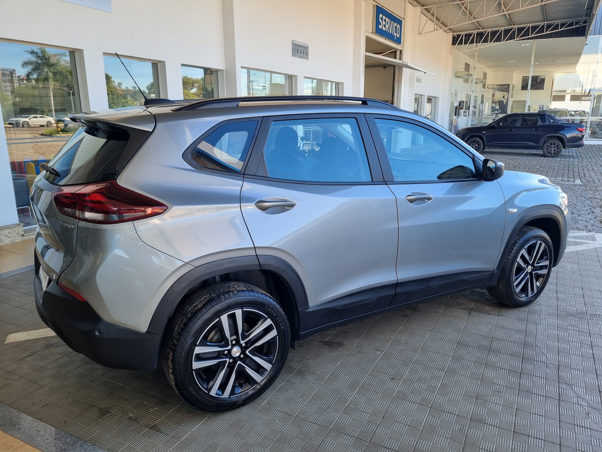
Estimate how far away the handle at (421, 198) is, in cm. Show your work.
Opposite edges: (406, 199), (432, 195)
True size ≈ 16.2 cm
Size in the image = √((432 − 406)² + (199 − 195)²) = 26 px
Focal length ≈ 450 px
Distance from the camera = focal length × true size ÷ size in the image = 450 × 16.2 ÷ 26 = 280.4 cm
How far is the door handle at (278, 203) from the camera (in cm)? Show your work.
Opposite edges: (255, 205), (295, 201)
True size ≈ 20.3 cm
Size in the image = √((295 − 255)² + (205 − 201)²) = 40 px
Distance from the camera = focal length × true size ÷ size in the image = 450 × 20.3 ÷ 40 = 228.4 cm
